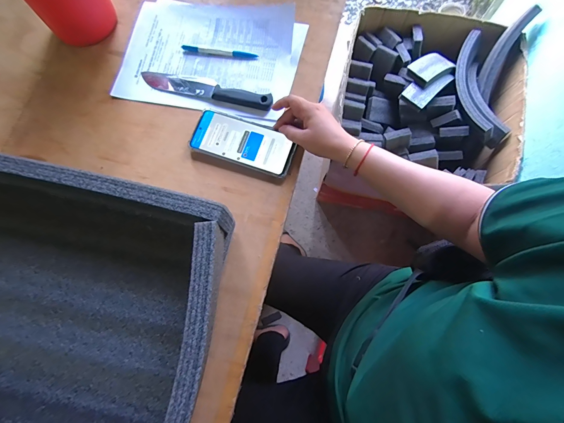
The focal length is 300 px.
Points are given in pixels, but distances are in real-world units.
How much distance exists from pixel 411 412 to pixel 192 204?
29.6cm

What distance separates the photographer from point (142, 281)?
42.3 cm

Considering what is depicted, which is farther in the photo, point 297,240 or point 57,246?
point 297,240

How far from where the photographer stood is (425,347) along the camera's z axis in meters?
0.217

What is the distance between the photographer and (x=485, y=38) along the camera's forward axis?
921 mm

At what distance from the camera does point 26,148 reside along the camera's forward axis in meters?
0.502

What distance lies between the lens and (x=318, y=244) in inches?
47.37

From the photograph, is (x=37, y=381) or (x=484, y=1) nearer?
(x=37, y=381)

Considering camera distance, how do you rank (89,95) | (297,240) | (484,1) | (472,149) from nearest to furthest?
(89,95) < (472,149) < (297,240) < (484,1)

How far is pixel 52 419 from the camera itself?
1.247 feet

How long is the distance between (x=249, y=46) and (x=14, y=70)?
422 mm

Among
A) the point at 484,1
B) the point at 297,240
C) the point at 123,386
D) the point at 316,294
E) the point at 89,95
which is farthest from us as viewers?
the point at 484,1

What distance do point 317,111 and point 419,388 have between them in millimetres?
354

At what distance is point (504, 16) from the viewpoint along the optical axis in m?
1.139

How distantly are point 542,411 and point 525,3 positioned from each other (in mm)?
1421

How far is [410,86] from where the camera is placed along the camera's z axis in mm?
852

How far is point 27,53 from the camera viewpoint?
0.544 meters

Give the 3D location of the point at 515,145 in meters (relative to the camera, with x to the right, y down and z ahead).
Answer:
(0.625, -0.177, 0.805)

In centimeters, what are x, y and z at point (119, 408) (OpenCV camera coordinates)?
(-20.6, 25.1, 38.1)

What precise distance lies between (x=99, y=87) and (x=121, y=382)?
473 mm

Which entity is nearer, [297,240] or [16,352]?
[16,352]

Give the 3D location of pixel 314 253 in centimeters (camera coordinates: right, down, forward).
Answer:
(13.0, 16.7, 119.1)

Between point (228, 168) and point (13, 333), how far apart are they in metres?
0.371
